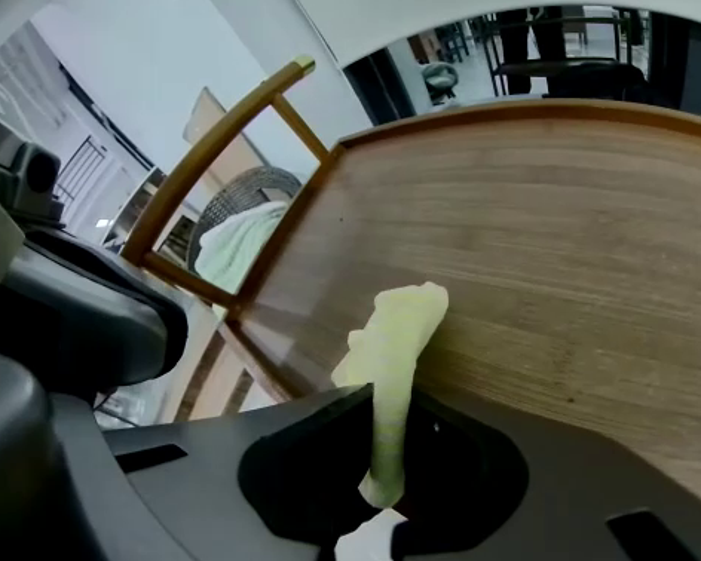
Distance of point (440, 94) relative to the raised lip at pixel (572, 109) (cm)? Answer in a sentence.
The estimated distance from point (440, 94) to the raised lip at pixel (572, 109) is 132.6 cm.
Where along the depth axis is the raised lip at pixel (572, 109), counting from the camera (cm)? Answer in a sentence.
The distance from the camera to the raised lip at pixel (572, 109) is 10.1 cm.
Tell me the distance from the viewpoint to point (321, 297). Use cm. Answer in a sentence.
Point (321, 297) has a depth from the camera of 18.1 cm.
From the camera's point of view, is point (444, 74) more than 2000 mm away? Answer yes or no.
No.
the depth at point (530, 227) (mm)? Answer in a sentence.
Looking through the camera, point (530, 227) is about 104 mm away.
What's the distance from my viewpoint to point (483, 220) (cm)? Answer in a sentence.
From the viewpoint of this photo, point (483, 220) is 12.5 cm away.
